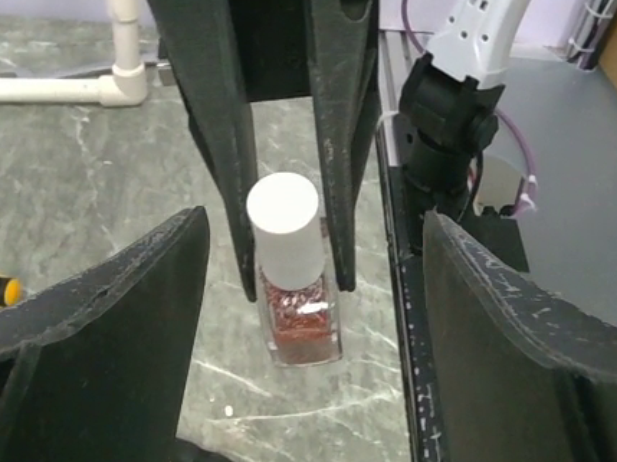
**Question:** What's the distance from my viewpoint to the polish bottle at (298, 295)?
**Answer:** The polish bottle at (298, 295) is at a depth of 6.2 inches.

**Question:** Judging by the image, how wide do you think the white cap at (281, 205) is?
**Answer:** A gripper closing on the white cap at (281, 205) needs an opening of about 0.6 inches.

**Question:** Set the gripper width for the polish bottle at (298, 295): how wide is it?
**Answer:** A grasp on the polish bottle at (298, 295) requires a jaw opening of about 0.7 inches.

